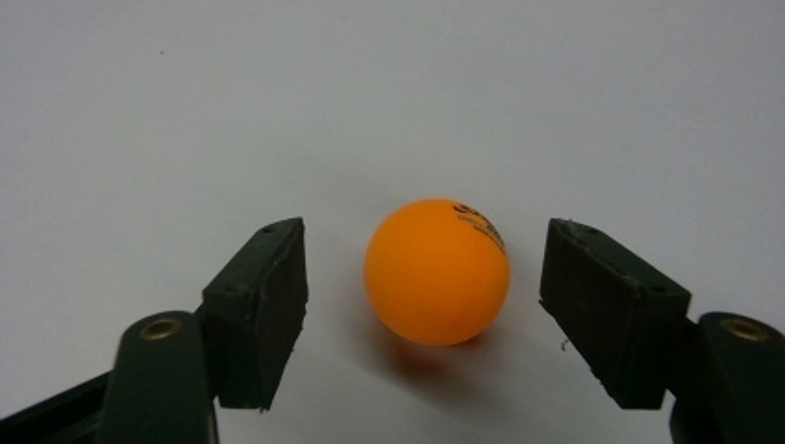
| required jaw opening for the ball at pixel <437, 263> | 0.04m. |
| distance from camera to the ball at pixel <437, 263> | 0.10m. |
